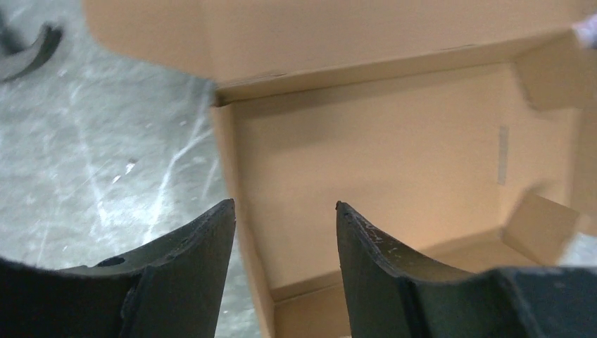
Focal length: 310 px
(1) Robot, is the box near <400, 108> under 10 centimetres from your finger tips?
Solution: no
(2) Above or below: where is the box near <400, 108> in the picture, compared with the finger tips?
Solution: above
